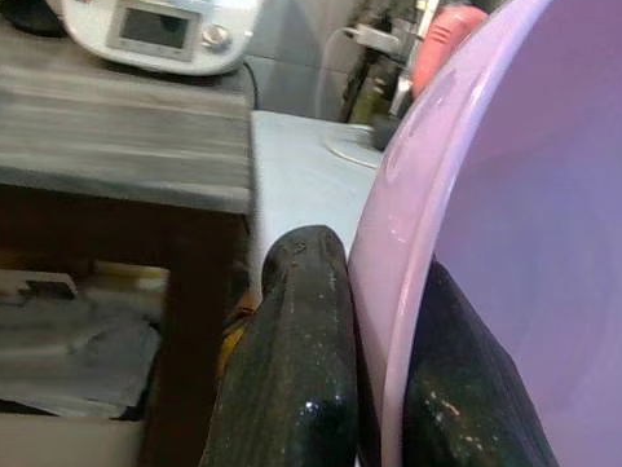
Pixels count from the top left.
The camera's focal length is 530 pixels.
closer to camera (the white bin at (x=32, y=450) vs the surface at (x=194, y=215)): surface at (x=194, y=215)
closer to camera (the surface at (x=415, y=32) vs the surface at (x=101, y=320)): surface at (x=415, y=32)
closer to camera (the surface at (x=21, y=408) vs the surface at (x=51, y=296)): surface at (x=21, y=408)
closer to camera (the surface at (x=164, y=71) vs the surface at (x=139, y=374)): surface at (x=164, y=71)
